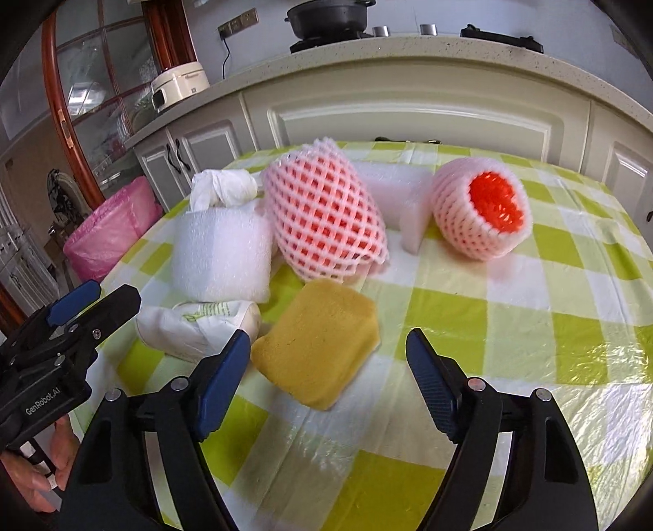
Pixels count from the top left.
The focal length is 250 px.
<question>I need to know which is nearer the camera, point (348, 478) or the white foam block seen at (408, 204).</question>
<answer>point (348, 478)</answer>
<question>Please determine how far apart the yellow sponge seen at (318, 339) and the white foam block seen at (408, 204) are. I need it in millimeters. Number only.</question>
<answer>110</answer>
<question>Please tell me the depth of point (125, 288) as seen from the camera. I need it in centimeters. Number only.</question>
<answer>10.8</answer>
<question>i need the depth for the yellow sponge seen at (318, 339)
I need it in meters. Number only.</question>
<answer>0.123</answer>
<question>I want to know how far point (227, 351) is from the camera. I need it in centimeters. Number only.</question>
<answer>9.3</answer>
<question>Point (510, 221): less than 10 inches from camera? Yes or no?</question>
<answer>Yes.</answer>
